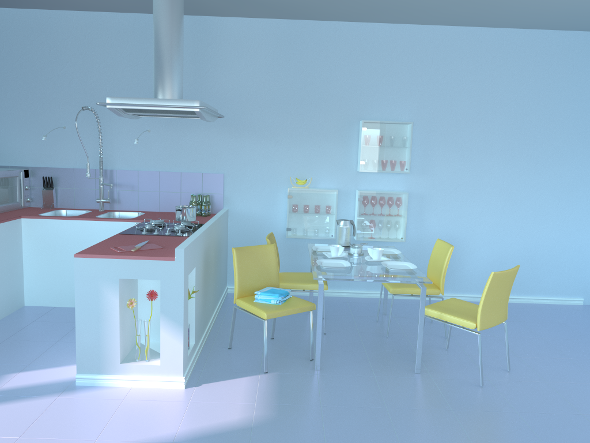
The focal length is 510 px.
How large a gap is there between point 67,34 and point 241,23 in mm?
1549

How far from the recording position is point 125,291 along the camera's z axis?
2936 millimetres

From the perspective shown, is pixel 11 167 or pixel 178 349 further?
pixel 11 167

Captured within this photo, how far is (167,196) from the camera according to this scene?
15.4 feet

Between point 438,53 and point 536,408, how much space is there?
3.08 metres

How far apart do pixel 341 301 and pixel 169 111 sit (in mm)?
2329

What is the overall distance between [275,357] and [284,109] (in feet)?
7.47

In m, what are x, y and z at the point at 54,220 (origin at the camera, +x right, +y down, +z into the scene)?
(-1.95, -0.01, 4.14)

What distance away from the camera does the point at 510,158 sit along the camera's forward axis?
4.69 m

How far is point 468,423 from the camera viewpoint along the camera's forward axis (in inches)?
103

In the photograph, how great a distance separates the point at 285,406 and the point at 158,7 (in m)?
2.68

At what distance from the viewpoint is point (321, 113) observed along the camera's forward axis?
4.63 meters

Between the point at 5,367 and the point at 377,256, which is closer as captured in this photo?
the point at 5,367

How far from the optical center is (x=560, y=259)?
15.8 feet

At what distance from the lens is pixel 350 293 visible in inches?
191

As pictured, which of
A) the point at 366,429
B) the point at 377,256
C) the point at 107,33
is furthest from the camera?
the point at 107,33

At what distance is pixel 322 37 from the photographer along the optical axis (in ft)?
14.9

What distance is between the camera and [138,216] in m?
4.36

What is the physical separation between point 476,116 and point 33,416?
410 centimetres

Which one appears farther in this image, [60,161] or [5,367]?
[60,161]

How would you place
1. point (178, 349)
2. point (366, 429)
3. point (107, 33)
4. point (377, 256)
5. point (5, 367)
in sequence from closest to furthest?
point (366, 429) → point (178, 349) → point (5, 367) → point (377, 256) → point (107, 33)

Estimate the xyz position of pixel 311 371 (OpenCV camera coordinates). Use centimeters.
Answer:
(10, 93, 318)

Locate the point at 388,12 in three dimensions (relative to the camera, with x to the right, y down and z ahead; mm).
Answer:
(765, -1706, 4174)
